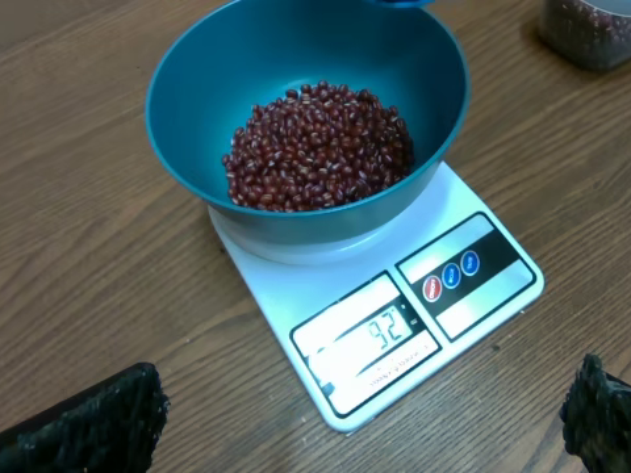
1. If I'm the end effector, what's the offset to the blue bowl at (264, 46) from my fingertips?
7.0 cm left / 6.2 cm up / 23.2 cm forward
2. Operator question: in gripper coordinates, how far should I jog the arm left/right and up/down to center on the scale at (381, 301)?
0.5 cm right / 7.0 cm down
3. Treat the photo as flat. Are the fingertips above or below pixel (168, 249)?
below
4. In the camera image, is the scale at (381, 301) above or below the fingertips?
above
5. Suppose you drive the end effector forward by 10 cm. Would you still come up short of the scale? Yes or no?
yes
